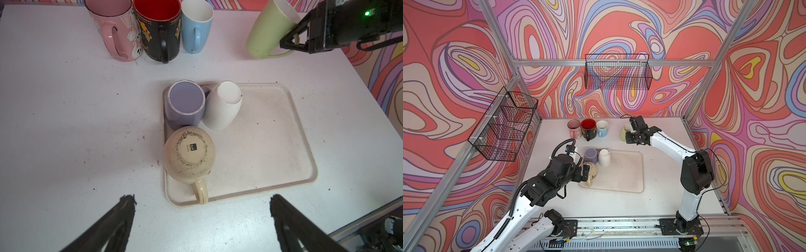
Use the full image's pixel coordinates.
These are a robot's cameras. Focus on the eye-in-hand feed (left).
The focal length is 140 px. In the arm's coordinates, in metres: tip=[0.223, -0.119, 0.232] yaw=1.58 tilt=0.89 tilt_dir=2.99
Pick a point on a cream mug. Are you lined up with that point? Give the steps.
Cream mug: pixel (189, 152)
Where the gripper would land if it went straight down: (180, 194)
Gap right in the image ≈ 0.006 m
Gap up in the image ≈ 0.062 m
Image right, in the arm's axes = (cos(yaw), sin(yaw)) = (cos(1.58), sin(1.58)) = (-0.009, 1.000)
Image up, in the arm's axes = (-sin(yaw), cos(yaw)) = (-1.000, -0.009)
Move = gap right × image right + gap up × image up = 0.006 × (-0.009, 1.000) + 0.062 × (-1.000, -0.009) = (-0.062, 0.005) m
Target = tip + move = (0.223, -0.119) + (-0.062, 0.005) = (0.161, -0.114) m
Length of the move = √((-0.062)² + 0.005²) = 0.062 m
Lined up (within 0.02 m)? 0.062 ≥ 0.02, so no
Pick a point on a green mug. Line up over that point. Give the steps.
Green mug: pixel (266, 32)
Where the gripper would land if it went straight down: (180, 194)
Gap right in the image ≈ 0.162 m
Gap up in the image ≈ 0.304 m
Image right, in the arm's axes = (cos(yaw), sin(yaw)) = (cos(1.58), sin(1.58)) = (-0.009, 1.000)
Image up, in the arm's axes = (-sin(yaw), cos(yaw)) = (-1.000, -0.009)
Move = gap right × image right + gap up × image up = 0.162 × (-0.009, 1.000) + 0.304 × (-1.000, -0.009) = (-0.305, 0.159) m
Target = tip + move = (0.223, -0.119) + (-0.305, 0.159) = (-0.082, 0.040) m
Length of the move = √((-0.305)² + 0.159²) = 0.344 m
Lined up before moving (within 0.02 m)? 0.344 ≥ 0.02, so no
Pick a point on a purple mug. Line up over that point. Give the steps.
Purple mug: pixel (185, 102)
Where the gripper would land if it went straight down: (180, 194)
Gap right in the image ≈ -0.005 m (measured parallel to the ground, though from here the point appears right of the landing spot)
Gap up in the image ≈ 0.152 m
Image right, in the arm's axes = (cos(yaw), sin(yaw)) = (cos(1.58), sin(1.58)) = (-0.009, 1.000)
Image up, in the arm's axes = (-sin(yaw), cos(yaw)) = (-1.000, -0.009)
Move = gap right × image right + gap up × image up = -0.005 × (-0.009, 1.000) + 0.152 × (-1.000, -0.009) = (-0.152, -0.006) m
Target = tip + move = (0.223, -0.119) + (-0.152, -0.006) = (0.071, -0.125) m
Length of the move = √((-0.152)² + (-0.006)²) = 0.152 m
Lined up before moving (within 0.02 m)? 0.152 ≥ 0.02, so no
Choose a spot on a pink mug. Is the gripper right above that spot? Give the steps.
Pink mug: pixel (113, 32)
Where the gripper would land if it went straight down: (180, 194)
Gap right in the image ≈ -0.159 m
Gap up in the image ≈ 0.288 m
Image right, in the arm's axes = (cos(yaw), sin(yaw)) = (cos(1.58), sin(1.58)) = (-0.009, 1.000)
Image up, in the arm's axes = (-sin(yaw), cos(yaw)) = (-1.000, -0.009)
Move = gap right × image right + gap up × image up = -0.159 × (-0.009, 1.000) + 0.288 × (-1.000, -0.009) = (-0.287, -0.162) m
Target = tip + move = (0.223, -0.119) + (-0.287, -0.162) = (-0.064, -0.281) m
Length of the move = √((-0.287)² + (-0.162)²) = 0.330 m
Lined up (within 0.02 m)? 0.330 ≥ 0.02, so no
